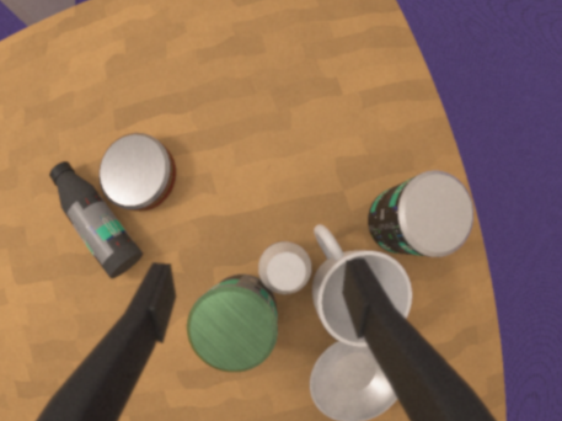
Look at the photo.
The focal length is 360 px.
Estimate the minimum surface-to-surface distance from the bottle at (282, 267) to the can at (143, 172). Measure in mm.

123mm

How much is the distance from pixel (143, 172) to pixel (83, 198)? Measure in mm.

74mm

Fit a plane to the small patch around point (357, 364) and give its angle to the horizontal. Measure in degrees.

0 deg

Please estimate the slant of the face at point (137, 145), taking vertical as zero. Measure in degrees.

90 deg

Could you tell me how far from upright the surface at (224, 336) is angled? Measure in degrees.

90 deg

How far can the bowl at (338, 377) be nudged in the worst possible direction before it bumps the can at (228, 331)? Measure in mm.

58mm

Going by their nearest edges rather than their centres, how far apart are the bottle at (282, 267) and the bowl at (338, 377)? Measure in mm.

77mm

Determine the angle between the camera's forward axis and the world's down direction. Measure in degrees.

5 deg

